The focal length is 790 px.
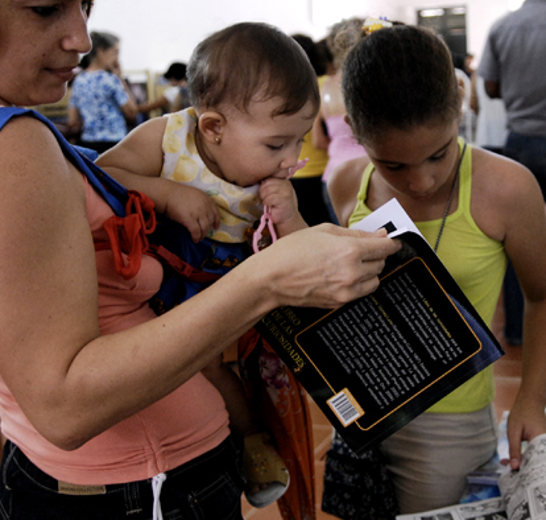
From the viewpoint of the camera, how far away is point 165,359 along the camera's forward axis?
84 cm

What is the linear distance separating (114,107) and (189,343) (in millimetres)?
4738

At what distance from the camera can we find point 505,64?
4214 mm

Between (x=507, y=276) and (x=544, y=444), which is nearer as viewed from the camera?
(x=544, y=444)

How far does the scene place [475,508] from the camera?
1428mm

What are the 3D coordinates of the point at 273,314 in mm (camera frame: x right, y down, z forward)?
(1, 76, 1117)

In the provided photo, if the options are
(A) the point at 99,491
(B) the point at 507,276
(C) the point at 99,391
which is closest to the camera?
(C) the point at 99,391

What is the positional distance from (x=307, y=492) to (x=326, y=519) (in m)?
1.52

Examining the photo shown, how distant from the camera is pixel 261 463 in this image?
1.35 meters

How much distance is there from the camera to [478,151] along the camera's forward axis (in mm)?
1594

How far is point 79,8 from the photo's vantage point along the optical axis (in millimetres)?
963

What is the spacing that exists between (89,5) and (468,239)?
825 mm

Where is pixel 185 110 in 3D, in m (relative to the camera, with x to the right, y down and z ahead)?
(-0.16, -0.27, 1.41)

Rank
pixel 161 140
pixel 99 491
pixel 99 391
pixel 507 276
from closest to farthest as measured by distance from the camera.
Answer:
pixel 99 391 → pixel 99 491 → pixel 161 140 → pixel 507 276

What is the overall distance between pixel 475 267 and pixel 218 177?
1.75ft

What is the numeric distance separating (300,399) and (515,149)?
314 cm

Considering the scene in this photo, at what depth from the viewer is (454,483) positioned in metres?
1.57

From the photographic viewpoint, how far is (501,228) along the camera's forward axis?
1505 mm

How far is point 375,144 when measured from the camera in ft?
4.80

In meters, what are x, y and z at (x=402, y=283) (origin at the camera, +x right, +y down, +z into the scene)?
(0.18, 0.03, 1.12)

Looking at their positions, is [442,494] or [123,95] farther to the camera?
[123,95]

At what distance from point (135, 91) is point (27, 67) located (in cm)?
737

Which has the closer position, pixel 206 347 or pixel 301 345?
pixel 206 347
